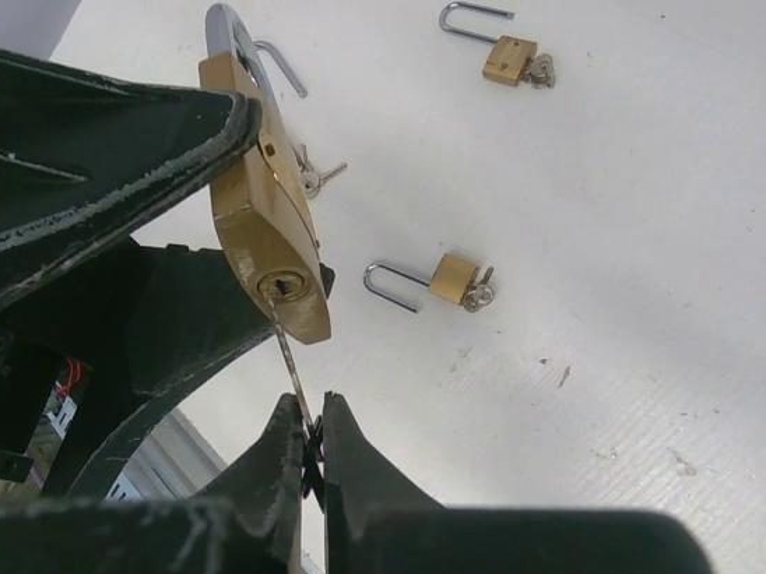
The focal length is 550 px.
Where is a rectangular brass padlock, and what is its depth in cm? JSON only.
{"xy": [509, 59], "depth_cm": 37.2}
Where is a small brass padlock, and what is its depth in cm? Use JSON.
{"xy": [453, 282], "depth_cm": 37.9}
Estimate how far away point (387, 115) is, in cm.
42.2
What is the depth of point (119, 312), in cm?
19.5
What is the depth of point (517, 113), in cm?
38.1
